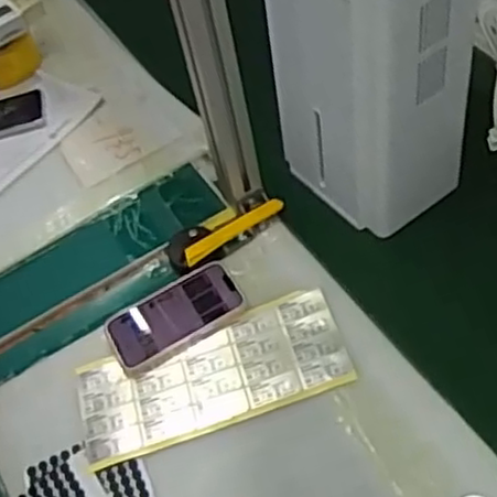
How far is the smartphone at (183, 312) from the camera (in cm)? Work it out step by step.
Edge pixels: (113, 353), (234, 284)
Actual size parallel to the image plane: about 15.3 cm
Apparent size = sqrt((234 - 113)^2 + (353 - 284)^2) = 139 px
Focal length: about 760 px
Distance from the camera = focal length * actual size / apparent size = 760 * 15.3 / 139 = 83.7 cm
